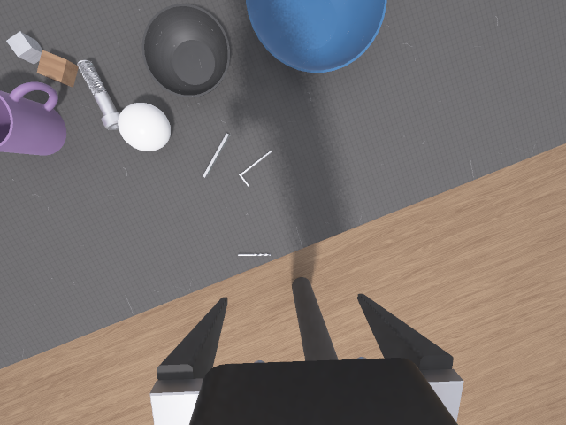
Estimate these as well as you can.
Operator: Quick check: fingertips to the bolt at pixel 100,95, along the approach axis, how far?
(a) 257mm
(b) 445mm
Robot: a
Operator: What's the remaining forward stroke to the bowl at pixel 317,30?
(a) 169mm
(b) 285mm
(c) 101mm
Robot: b
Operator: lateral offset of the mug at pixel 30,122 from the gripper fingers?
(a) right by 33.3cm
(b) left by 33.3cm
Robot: b
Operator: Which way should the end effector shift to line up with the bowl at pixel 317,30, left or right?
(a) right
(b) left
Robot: a
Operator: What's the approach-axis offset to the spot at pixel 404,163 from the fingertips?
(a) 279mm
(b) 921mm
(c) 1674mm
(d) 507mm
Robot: a
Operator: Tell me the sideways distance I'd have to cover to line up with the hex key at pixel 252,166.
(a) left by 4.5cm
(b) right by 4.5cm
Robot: a
